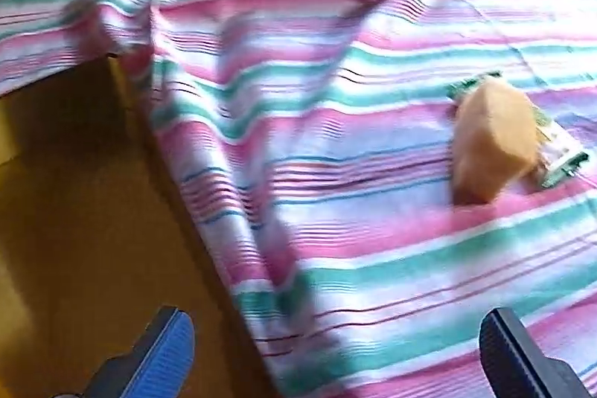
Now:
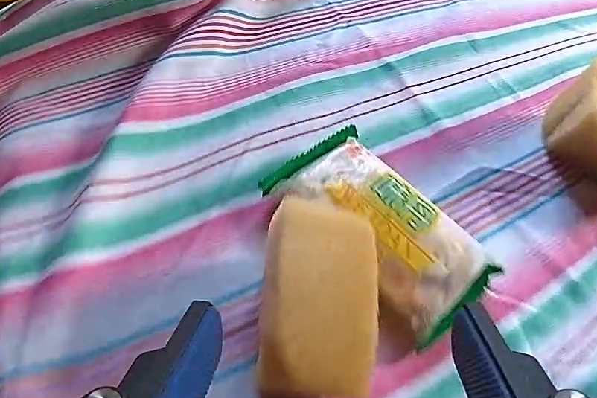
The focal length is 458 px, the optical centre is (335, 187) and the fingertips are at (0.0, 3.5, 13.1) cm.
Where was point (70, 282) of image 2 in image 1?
[329, 117]
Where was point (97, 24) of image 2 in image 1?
out of view
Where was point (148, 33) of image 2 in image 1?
out of view
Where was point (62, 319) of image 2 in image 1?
[323, 136]
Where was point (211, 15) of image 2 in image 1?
out of view
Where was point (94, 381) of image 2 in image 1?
[346, 173]
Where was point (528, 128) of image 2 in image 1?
out of view
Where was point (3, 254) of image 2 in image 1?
[266, 98]
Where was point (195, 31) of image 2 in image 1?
[391, 3]
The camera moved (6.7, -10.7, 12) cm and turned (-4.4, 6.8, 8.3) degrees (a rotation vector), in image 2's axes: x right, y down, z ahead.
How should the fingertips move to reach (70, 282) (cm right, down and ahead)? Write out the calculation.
Same point in image 1: (329, 117)
Lens distortion: too large to triangulate
Depth ≈ 17.3 cm
Right of the camera ≈ -11.6 cm
Down from the camera ≈ 4.1 cm
Offset = (right, down, depth) − fingertips = (-11.6, 4.1, 17.3) − (0.0, 3.5, 13.1) = (-11.6, 0.6, 4.2) cm
Between the fingers? no
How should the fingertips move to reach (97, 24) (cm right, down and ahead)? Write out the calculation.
Same point in image 1: out of view, so can't triangulate
Depth ≈ 26.0 cm
Right of the camera ≈ -15.8 cm
Down from the camera ≈ -10.8 cm
Offset = (right, down, depth) − fingertips = (-15.8, -10.8, 26.0) − (0.0, 3.5, 13.1) = (-15.8, -14.3, 12.9) cm
Between the fingers? no
